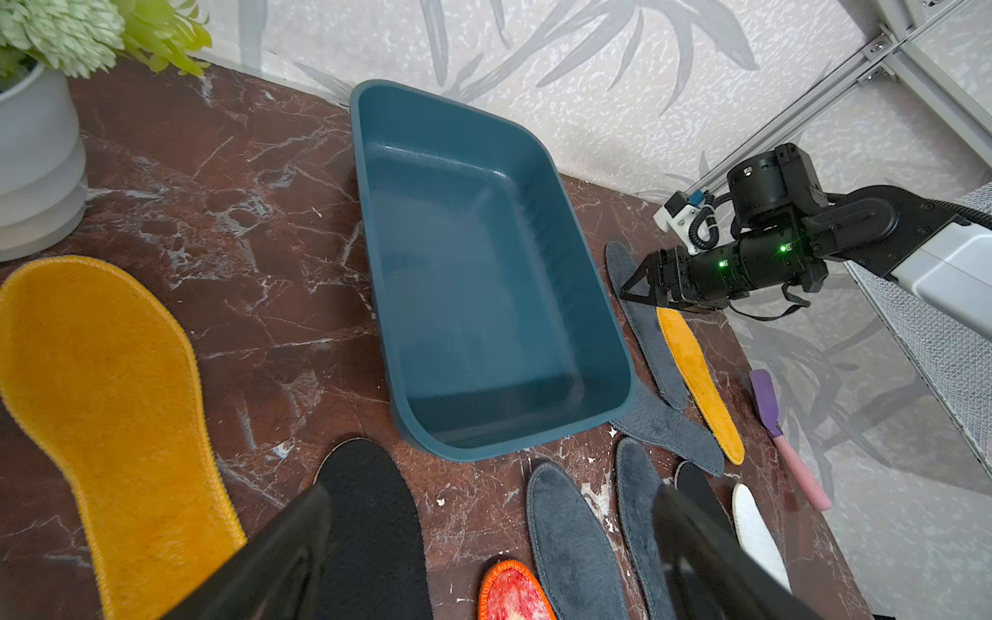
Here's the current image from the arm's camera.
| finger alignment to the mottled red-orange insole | Right by 14 mm; down by 220 mm |
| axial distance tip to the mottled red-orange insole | 84 mm |
